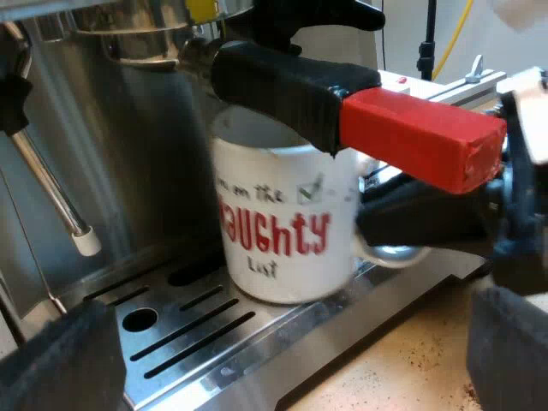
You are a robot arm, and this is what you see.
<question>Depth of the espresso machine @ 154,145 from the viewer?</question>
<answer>Roughly 315mm</answer>
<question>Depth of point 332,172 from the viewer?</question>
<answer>Roughly 243mm</answer>
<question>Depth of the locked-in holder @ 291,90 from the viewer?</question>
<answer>Roughly 178mm</answer>
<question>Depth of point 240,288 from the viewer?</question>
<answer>Roughly 302mm</answer>
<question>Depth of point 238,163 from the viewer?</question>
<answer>Roughly 246mm</answer>
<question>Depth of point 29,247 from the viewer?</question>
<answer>Roughly 295mm</answer>
